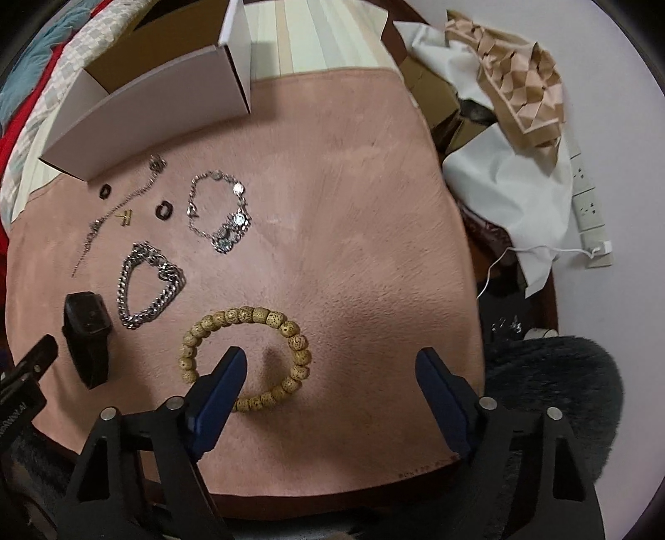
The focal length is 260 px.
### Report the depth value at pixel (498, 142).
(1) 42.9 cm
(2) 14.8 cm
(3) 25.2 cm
(1)

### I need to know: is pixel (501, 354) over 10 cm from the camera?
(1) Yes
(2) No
(1)

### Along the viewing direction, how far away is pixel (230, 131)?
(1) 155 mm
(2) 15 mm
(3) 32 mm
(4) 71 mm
(1)

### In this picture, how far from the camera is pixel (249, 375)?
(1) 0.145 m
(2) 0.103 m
(1)

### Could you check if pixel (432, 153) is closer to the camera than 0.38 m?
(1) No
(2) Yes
(2)

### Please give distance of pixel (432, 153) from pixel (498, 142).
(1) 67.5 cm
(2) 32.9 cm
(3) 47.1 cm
(3)

